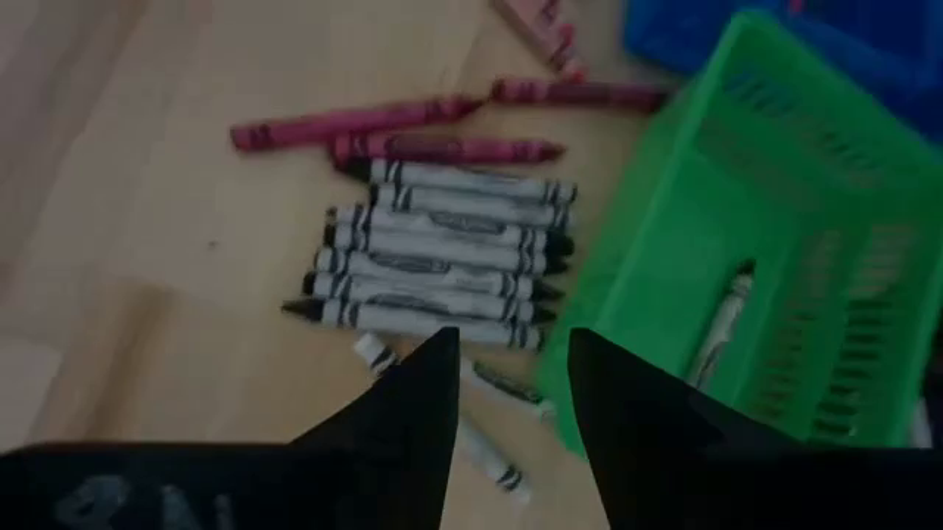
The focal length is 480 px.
gripper lateral delta to the loose grey-and-maroon wax crayons seen at 444,256 - Left by 2.1 centimeters
measured fingertip distance to the green plastic slatted basket seen at 766,237 - 16.5 centimeters
